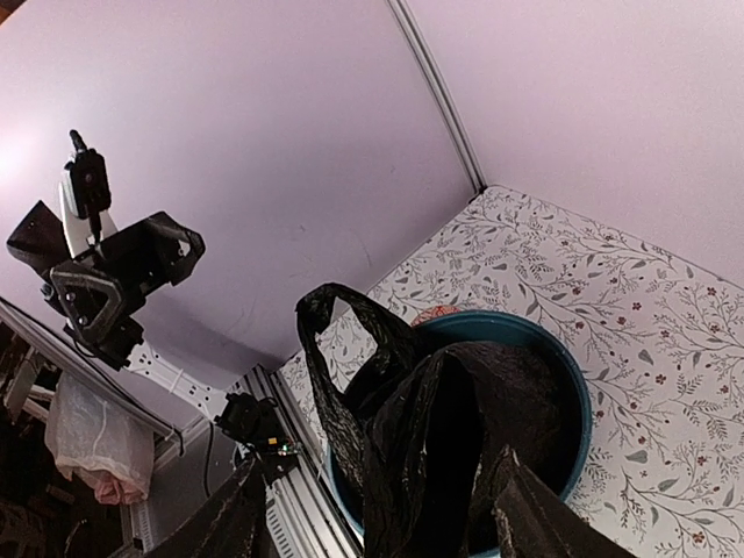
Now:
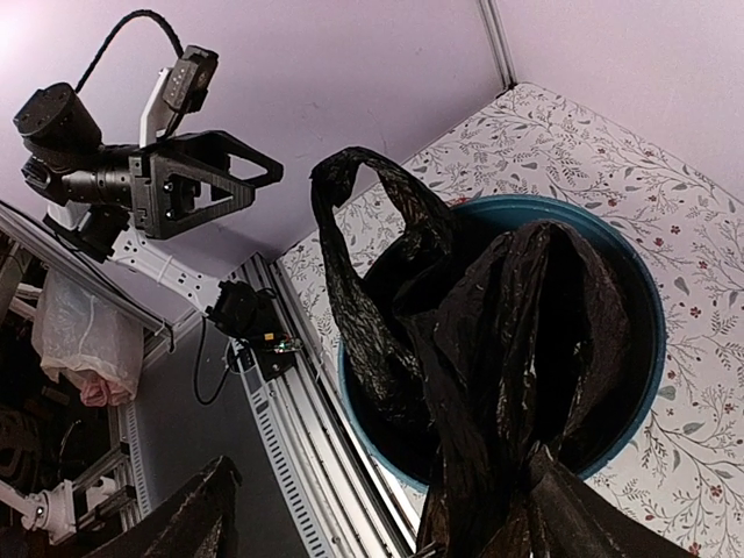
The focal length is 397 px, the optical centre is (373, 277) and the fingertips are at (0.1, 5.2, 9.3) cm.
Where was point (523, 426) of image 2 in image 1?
[418, 484]
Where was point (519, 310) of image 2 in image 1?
[421, 413]
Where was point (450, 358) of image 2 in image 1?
[378, 445]
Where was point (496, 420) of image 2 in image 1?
[402, 480]
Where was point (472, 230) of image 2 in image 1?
[433, 343]
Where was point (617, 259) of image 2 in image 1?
[551, 356]
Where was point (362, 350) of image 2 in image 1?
[344, 449]
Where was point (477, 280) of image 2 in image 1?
[401, 393]
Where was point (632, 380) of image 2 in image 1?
[567, 454]
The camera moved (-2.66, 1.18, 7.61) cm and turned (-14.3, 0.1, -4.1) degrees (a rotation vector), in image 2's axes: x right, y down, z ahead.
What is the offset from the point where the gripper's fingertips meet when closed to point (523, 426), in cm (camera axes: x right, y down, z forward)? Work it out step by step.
Same point in image 1: (418, 484)
Lens distortion: too large to triangulate
Depth ≈ 10.1 cm
Right of the camera ≈ 4.2 cm
Down from the camera ≈ 4.2 cm
From the fingertips = (right, down, depth) - fingertips = (4.2, 4.2, 10.1) - (0.1, 5.2, 9.3) = (4.1, -1.0, 0.8) cm
Between the fingers? maybe
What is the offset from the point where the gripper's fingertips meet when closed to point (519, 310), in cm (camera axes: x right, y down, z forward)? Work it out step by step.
Same point in image 1: (421, 413)
Lens distortion: small
Corrected for the turn = (421, 413) rotated by (14.3, -0.1, 4.1) degrees = (412, 312)
Parallax in x = 412 - 519 = -107 px
Pixels from centre = 412 - 373 = 39 px
Depth = (focal length · move right - pixels from centre · move ahead) / parallax = (397 · (-2.66) - 39 · 7.61) / (-107) = (-1056.02 - 296.79) / (-107) = -1352.81 / (-107) = 12.6 cm
Right of the camera ≈ 4.9 cm
Down from the camera ≈ 1.1 cm
From the fingertips = (right, down, depth) - fingertips = (4.9, 1.1, 12.6) - (0.1, 5.2, 9.3) = (4.8, -4.1, 3.3) cm
Between the fingers? no
